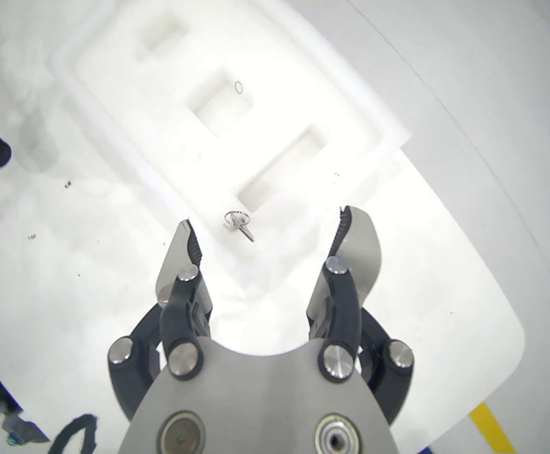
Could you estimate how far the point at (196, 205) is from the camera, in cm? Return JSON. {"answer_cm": 18.9}
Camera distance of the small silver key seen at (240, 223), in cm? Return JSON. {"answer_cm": 18.9}
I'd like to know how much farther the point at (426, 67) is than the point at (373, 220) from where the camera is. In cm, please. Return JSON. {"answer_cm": 54.2}
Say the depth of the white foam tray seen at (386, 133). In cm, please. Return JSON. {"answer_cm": 17.7}
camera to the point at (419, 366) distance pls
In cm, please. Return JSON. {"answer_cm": 22.0}
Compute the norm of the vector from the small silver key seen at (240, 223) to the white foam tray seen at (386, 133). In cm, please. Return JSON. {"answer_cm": 15.6}
